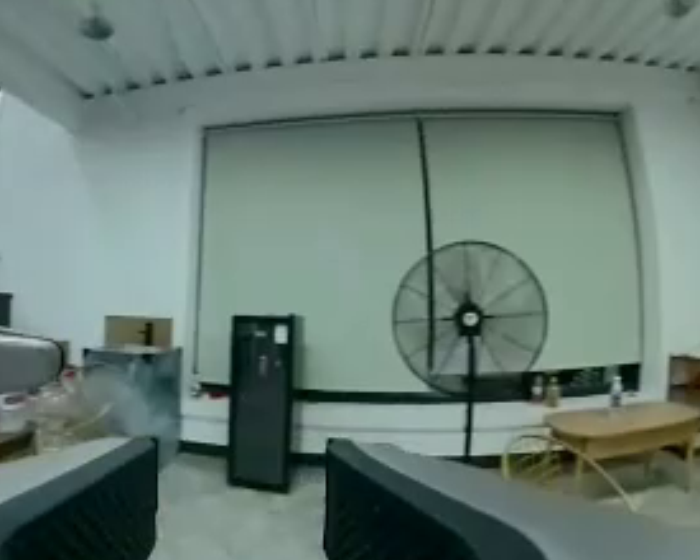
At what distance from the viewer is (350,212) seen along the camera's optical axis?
9.143 feet

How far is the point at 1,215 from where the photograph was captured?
249.6 centimetres

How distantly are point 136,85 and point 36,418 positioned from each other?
265.3 centimetres

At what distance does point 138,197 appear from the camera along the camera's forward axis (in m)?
2.567

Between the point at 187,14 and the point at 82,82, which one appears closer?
the point at 187,14

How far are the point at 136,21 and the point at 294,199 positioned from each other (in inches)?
64.44

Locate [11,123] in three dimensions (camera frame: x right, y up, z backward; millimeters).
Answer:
(-3174, 1533, -2580)

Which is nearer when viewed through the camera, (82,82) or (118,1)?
(118,1)

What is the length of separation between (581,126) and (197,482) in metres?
3.724

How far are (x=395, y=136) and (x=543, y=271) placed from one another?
57.03 inches

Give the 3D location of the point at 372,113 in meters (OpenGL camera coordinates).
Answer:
(0.211, 1.249, -2.822)

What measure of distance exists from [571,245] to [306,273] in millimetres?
1960

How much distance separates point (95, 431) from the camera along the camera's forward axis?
1872mm

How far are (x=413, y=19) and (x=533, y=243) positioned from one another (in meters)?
1.731

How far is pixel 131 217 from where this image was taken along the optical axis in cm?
255.2

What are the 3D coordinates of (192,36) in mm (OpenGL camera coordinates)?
(-956, 1611, -2091)

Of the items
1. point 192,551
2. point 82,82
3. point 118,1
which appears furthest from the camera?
point 82,82

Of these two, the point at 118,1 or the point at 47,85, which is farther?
the point at 47,85

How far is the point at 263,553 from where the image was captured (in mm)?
1448

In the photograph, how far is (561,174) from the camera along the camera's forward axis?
2.849 meters

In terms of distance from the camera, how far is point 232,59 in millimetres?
2427

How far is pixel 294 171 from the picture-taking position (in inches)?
109.99

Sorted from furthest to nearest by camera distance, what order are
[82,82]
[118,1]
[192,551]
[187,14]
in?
[82,82], [187,14], [118,1], [192,551]
